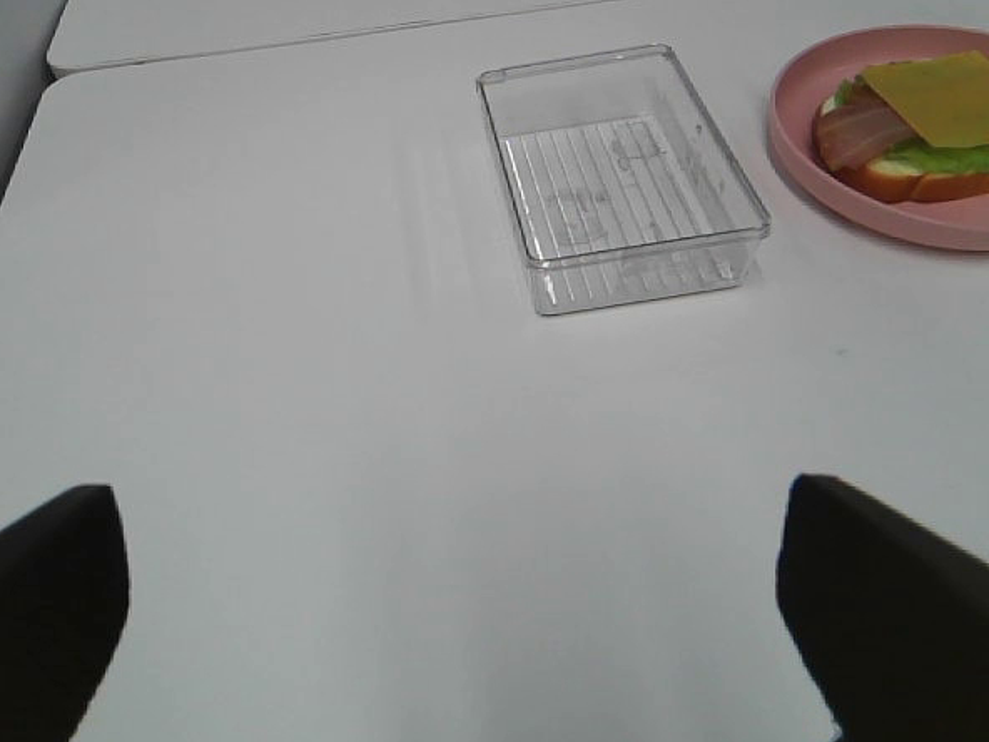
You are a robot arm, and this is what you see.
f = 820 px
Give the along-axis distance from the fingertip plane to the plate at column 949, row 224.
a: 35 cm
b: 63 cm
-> a
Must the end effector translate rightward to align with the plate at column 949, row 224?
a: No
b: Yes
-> b
